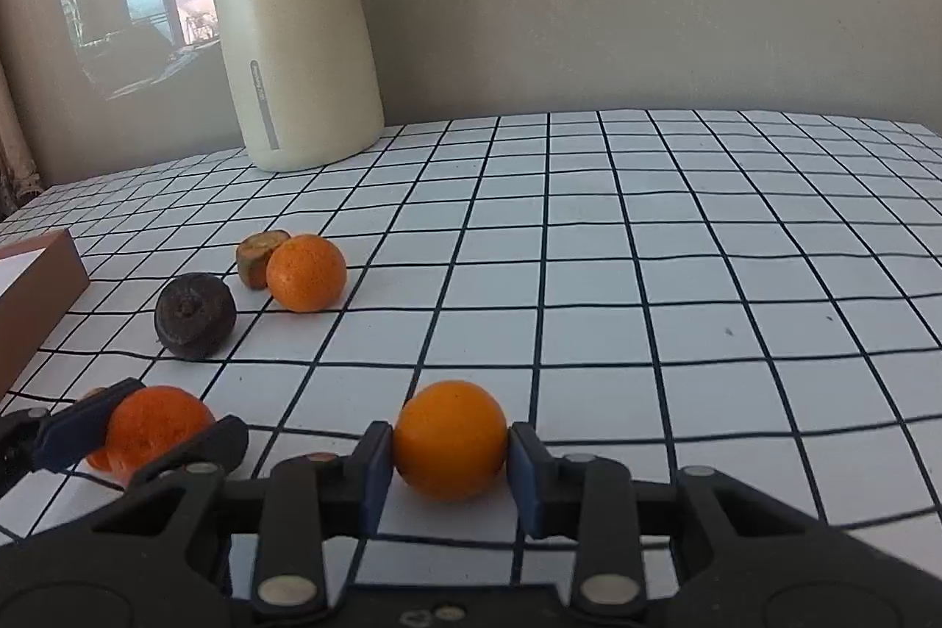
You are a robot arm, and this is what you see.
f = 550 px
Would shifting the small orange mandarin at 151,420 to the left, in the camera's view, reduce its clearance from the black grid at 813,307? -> No.
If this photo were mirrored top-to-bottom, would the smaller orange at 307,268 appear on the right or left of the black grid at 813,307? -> Left.
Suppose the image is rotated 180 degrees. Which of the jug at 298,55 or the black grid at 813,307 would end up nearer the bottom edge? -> The jug.
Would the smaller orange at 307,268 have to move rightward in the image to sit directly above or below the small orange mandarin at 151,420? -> No.
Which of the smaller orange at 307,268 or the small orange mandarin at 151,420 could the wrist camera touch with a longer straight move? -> The smaller orange.
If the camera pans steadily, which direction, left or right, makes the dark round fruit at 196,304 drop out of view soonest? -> Right.
